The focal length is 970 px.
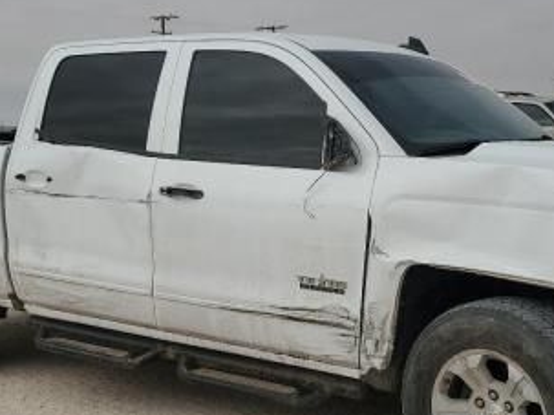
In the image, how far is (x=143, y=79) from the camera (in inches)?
199

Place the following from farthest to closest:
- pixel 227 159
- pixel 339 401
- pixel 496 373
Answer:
pixel 339 401 > pixel 227 159 > pixel 496 373

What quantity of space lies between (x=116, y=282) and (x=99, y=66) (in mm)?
1174

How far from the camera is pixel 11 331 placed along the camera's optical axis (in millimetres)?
7357

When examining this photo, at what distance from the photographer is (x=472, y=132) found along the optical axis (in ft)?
14.8

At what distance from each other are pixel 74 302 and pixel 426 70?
2.22 m

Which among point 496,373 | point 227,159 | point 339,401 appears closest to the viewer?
point 496,373

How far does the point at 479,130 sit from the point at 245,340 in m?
1.48

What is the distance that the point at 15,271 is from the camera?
542cm

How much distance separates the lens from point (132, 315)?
492 cm

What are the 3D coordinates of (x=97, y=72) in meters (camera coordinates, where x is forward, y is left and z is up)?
(5.26, 0.95, 0.71)

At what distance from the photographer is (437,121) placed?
4.45m

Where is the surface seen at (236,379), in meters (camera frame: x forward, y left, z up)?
(4.52, 0.19, -0.81)

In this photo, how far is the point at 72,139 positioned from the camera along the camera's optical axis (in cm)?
524

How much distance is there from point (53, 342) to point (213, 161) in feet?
4.98

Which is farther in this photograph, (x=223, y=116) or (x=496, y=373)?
(x=223, y=116)

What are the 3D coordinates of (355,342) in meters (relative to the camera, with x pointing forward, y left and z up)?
(4.08, -0.34, -0.58)

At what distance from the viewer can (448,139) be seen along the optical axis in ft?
14.2

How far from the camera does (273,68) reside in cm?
458

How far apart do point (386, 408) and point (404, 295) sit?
58.8 inches

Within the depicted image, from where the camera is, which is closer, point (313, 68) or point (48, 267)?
point (313, 68)

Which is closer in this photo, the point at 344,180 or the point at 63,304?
the point at 344,180

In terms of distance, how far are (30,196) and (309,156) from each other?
1802 millimetres
